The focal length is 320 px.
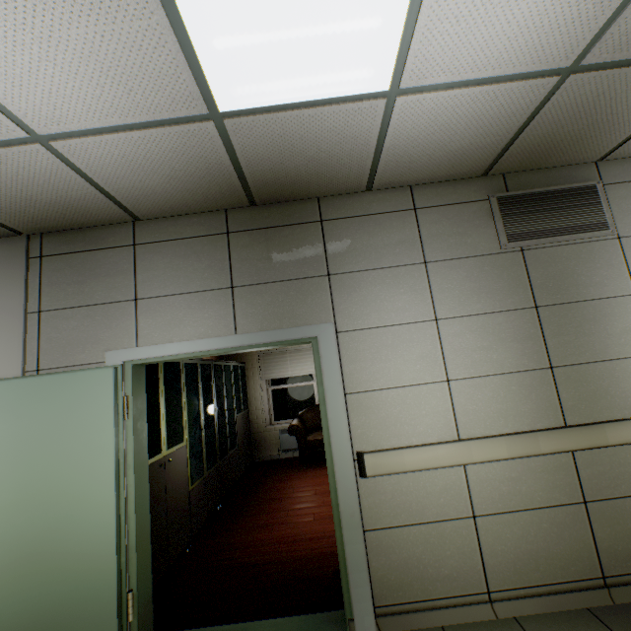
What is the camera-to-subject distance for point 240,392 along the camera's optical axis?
6539mm

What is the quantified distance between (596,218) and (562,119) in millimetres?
982

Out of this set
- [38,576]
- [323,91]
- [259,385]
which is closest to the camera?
[323,91]

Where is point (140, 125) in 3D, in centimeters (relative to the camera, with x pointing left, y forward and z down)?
(99, 179, -107)

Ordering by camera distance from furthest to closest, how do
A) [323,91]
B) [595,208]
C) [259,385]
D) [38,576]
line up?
[259,385] > [595,208] > [38,576] > [323,91]

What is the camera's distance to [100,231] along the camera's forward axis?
276 cm

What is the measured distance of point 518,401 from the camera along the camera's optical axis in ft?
7.98

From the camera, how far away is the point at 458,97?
1.85 m

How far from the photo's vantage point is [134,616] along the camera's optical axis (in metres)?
2.25

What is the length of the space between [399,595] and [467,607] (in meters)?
0.47

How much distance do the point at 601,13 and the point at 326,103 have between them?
133 cm

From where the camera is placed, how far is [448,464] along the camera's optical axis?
91.4 inches

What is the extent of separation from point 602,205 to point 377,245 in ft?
6.35

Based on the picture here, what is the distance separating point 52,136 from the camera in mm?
1782

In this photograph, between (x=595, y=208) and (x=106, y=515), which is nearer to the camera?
(x=106, y=515)

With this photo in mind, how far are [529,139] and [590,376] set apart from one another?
186cm

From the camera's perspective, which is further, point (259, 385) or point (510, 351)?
point (259, 385)

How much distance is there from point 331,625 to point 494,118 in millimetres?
3668

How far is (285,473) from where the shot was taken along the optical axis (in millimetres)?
5961

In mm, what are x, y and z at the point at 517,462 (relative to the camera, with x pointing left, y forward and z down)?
(-1508, 2359, 1102)

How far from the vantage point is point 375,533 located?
230cm

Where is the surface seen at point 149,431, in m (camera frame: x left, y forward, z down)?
(1.63, 3.10, 1.14)

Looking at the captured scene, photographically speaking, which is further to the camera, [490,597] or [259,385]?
[259,385]
